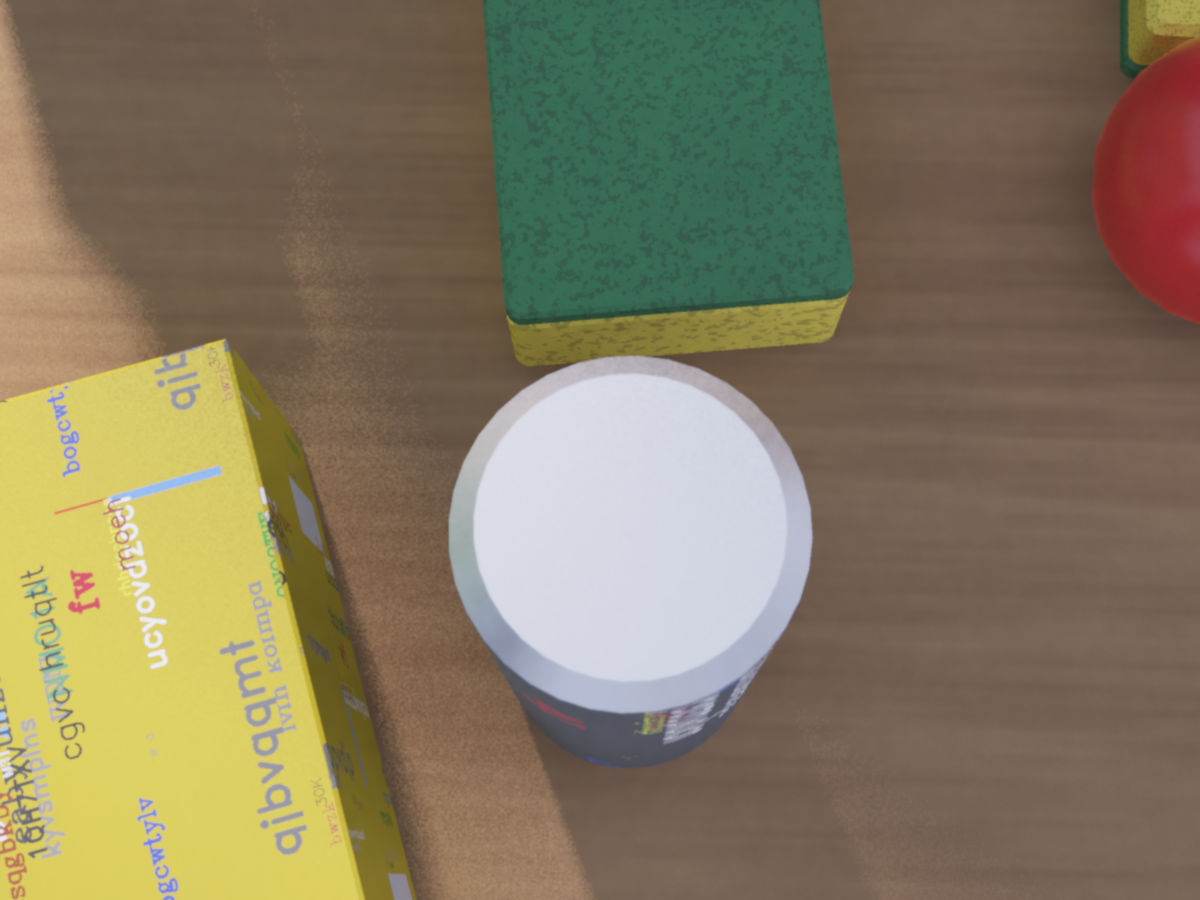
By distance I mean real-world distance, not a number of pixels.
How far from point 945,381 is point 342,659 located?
0.15m

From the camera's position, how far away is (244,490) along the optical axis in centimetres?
30.9

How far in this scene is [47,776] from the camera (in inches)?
11.71

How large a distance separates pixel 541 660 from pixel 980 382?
0.593ft

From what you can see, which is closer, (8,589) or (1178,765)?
(8,589)

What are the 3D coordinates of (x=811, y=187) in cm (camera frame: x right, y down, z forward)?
(4.5, -5.5, 36.2)

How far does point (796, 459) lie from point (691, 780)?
0.07m

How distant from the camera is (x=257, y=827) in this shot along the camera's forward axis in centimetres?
29.5

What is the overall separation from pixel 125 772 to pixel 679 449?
120 mm

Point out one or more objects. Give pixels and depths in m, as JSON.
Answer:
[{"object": "can", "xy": [630, 553], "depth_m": 0.245}]

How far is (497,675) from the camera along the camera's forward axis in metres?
0.38

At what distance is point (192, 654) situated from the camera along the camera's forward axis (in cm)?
30.2

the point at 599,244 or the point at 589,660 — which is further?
the point at 599,244

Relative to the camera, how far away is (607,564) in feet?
0.80

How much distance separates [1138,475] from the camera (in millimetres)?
384

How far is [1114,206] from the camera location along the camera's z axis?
0.36m

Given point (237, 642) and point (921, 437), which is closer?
point (237, 642)

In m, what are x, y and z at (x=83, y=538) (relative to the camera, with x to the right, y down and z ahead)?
(-0.093, 0.016, 0.307)
